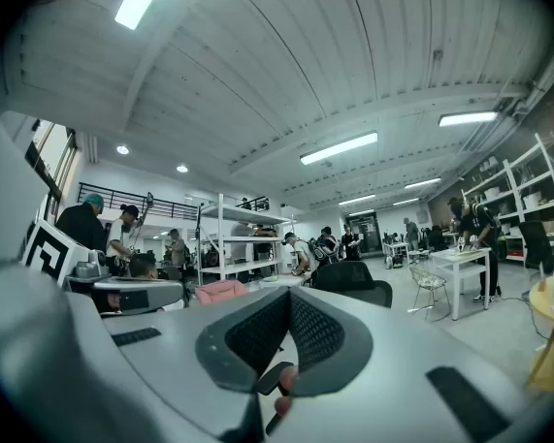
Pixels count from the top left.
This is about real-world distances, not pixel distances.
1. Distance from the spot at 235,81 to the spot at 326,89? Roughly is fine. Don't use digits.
one hundred six centimetres
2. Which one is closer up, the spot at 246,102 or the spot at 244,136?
the spot at 246,102
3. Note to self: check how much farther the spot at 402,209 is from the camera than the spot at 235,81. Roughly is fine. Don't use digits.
three hundred ten centimetres
